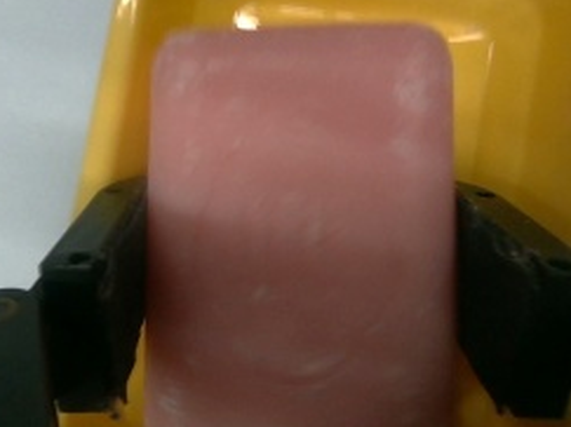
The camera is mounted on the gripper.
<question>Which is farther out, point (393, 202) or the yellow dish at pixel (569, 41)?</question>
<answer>yellow dish at pixel (569, 41)</answer>
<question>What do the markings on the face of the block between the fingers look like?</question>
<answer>It has faint, pale, cloudy streaks and smudges on its surface.</answer>
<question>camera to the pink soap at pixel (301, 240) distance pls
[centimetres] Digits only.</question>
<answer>7.3</answer>
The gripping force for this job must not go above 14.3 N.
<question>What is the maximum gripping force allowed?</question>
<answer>14.3 N</answer>
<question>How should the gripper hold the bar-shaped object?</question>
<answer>Firmly but gently by its sides; it may be slippery.</answer>
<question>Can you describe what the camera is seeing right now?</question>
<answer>A pink, rounded rectangular block that looks like a bar of soap sits between two black gripper fingers. Behind it is a glossy yellow container, with a pale grey surface showing at the left.</answer>
